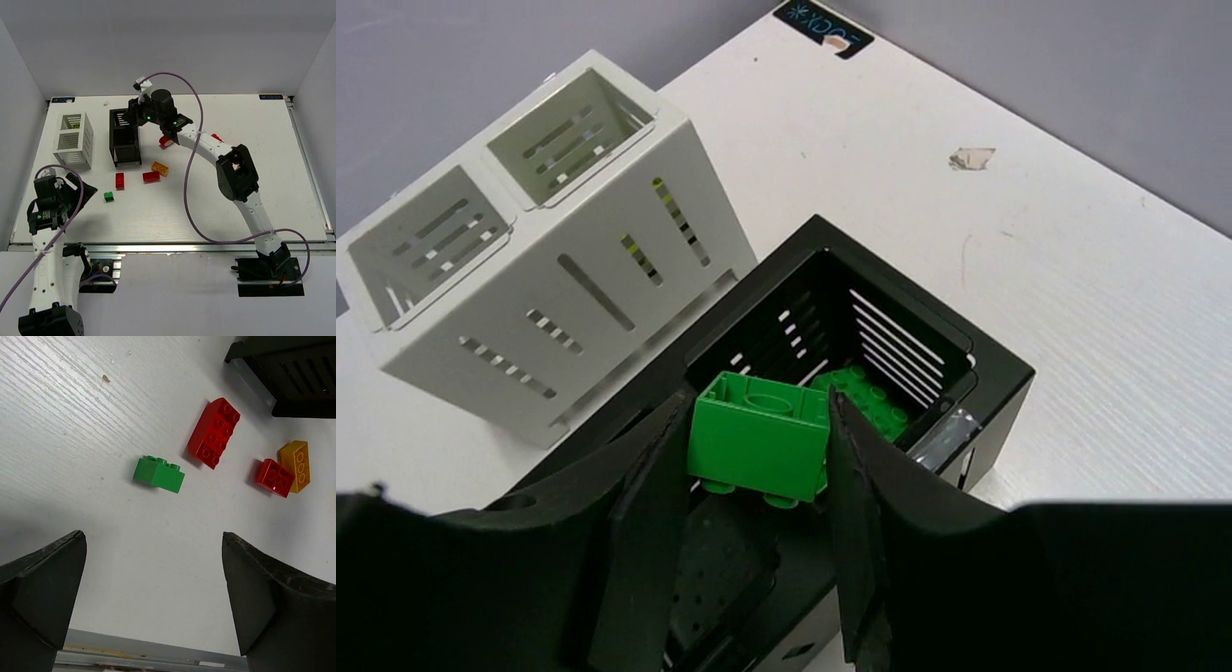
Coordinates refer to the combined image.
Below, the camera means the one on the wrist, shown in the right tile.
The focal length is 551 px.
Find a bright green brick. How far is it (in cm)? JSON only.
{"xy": [754, 453], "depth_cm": 12.7}
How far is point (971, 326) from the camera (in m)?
0.190
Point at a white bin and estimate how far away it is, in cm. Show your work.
Pixel: (604, 267)
Edge pixels: (397, 379), (702, 144)
Apparent size = √((702 − 397)² + (379 − 144)²) = 385 px
Real size ≈ 18.8 cm
Depth = focal length × real size / apparent size = 551 × 18.8 / 385 = 26.9 cm
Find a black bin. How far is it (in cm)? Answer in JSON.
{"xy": [994, 386], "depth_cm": 18.0}
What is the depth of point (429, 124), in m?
0.445
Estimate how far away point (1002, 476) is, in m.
0.289
